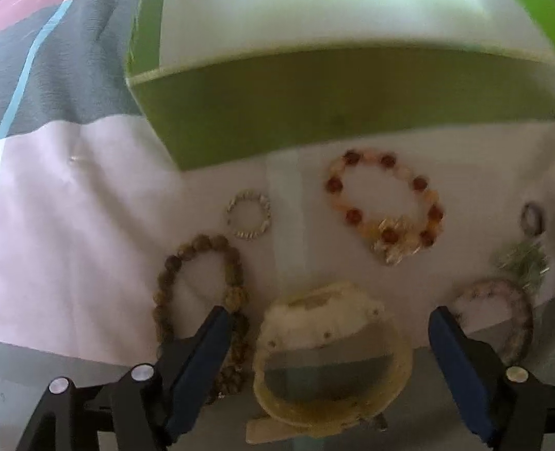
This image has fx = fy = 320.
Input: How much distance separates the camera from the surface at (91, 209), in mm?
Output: 154 mm from the camera.
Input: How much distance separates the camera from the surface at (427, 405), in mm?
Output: 133 mm from the camera.
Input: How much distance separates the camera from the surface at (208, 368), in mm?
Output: 88 mm from the camera.
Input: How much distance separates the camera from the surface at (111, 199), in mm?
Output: 156 mm from the camera.
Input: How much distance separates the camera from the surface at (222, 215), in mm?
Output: 156 mm from the camera.
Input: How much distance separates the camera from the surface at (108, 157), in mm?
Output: 161 mm from the camera.
